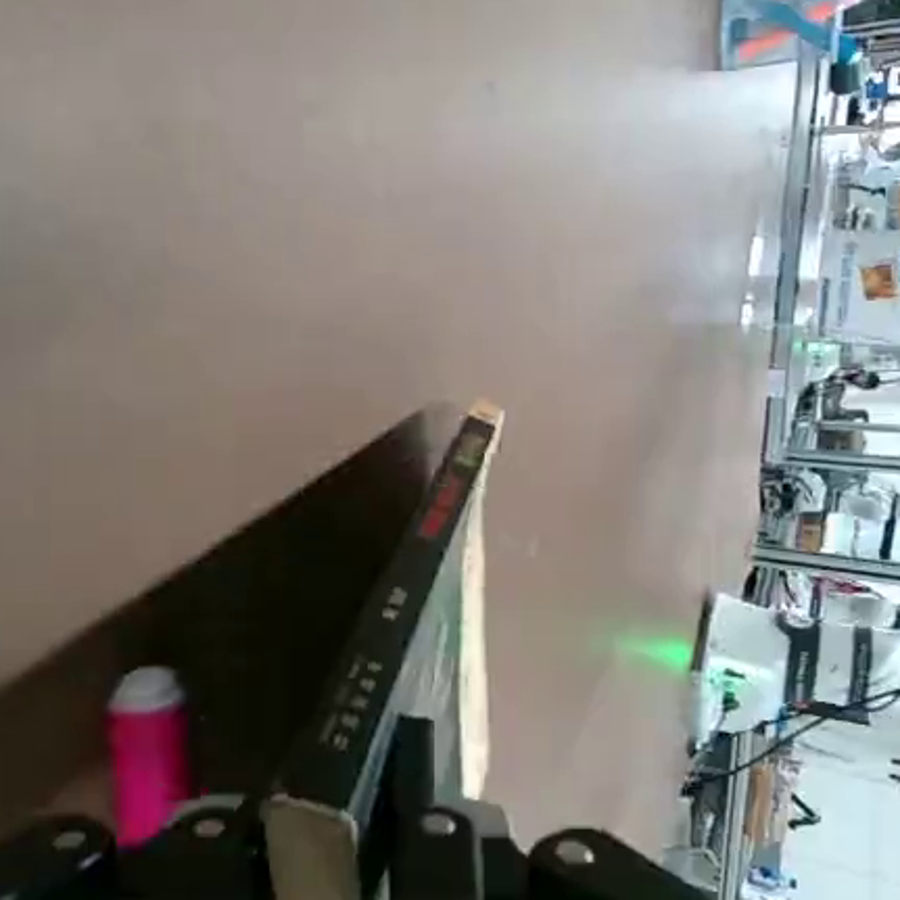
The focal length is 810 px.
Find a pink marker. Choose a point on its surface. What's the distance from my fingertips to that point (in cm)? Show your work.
Where the fingertips would meet: at (361, 761), depth ≈ 15.6 cm
Pink marker: at (147, 715), depth ≈ 17.7 cm
Ahead = object depth - fingertip depth = 17.7 - 15.6 = 2.1 cm
Right of the fingertips ≈ -4.8 cm
Down from the fingertips ≈ -0.3 cm
Straight-line distance = √(ahead² + right² + down²) = √(2.1² + (-4.8)² + (-0.3)²) = 5.2 cm
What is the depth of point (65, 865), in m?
0.10
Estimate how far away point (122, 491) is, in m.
0.17
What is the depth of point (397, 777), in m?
0.13
